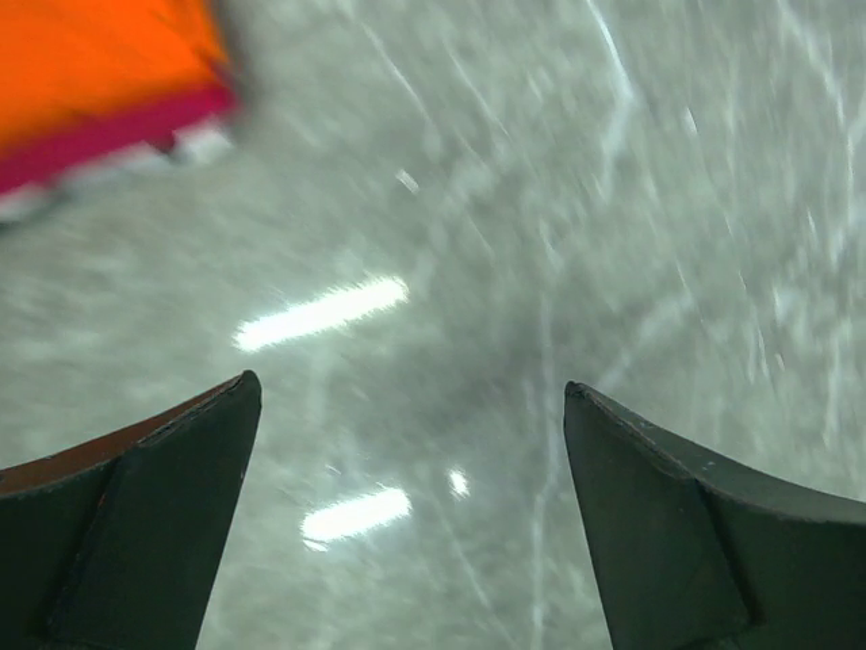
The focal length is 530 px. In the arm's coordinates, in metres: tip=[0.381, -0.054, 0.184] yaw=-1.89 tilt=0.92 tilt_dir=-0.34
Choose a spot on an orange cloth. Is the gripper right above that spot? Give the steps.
Orange cloth: at (79, 60)
Spot straight below the gripper: (414, 367)
Error right in the image ≈ -0.160 m
Error up in the image ≈ 0.145 m
Image right, in the arm's axes = (cos(yaw), sin(yaw)) = (cos(-1.89), sin(-1.89)) = (-0.314, -0.949)
Image up, in the arm's axes = (-sin(yaw), cos(yaw)) = (0.949, -0.314)
Move = error right * image right + error up * image up = -0.160 * (-0.314, -0.949) + 0.145 * (0.949, -0.314) = (0.188, 0.106) m
Goal = tip + move = (0.381, -0.054) + (0.188, 0.106) = (0.569, 0.052) m
Distance to move = sqrt(0.188^2 + 0.106^2) = 0.216 m
Lined up (within 0.02 m)? 0.216 >= 0.02, so no
